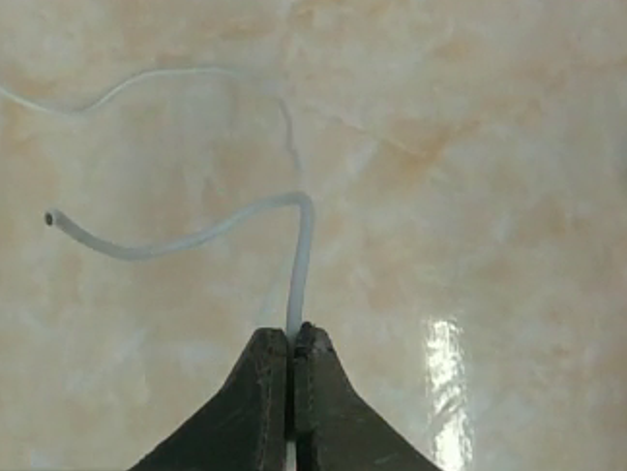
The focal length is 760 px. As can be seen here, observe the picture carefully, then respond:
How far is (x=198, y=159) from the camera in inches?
14.87

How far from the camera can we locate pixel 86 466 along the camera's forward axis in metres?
0.357

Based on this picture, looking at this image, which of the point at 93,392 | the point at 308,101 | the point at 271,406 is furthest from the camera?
the point at 308,101

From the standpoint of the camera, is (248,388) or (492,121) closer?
(248,388)

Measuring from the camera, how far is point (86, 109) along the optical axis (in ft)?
1.213

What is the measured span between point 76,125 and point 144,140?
0.034 metres

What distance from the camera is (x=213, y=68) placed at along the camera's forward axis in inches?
15.06

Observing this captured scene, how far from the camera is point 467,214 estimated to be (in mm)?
400

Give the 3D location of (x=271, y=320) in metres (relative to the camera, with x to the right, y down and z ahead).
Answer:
(-0.021, 0.043, 0.378)

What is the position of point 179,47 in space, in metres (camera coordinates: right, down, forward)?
(-0.068, -0.094, 0.380)

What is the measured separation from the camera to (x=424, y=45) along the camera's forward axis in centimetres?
40.3

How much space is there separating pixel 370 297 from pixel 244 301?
0.064 metres

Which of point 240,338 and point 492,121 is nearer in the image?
point 240,338

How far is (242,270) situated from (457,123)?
0.137m

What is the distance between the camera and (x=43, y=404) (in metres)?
0.356

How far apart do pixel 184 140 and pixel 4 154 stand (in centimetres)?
8.7

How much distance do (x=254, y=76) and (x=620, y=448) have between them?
0.903 feet

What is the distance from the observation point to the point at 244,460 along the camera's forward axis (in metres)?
0.083

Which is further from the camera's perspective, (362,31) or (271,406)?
(362,31)

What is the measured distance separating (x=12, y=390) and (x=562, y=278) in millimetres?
286

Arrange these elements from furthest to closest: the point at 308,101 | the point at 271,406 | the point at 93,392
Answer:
the point at 308,101 → the point at 93,392 → the point at 271,406

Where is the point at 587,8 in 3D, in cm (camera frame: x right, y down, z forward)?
(15.0, -12.4, 42.1)

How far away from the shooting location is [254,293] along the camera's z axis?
377 mm
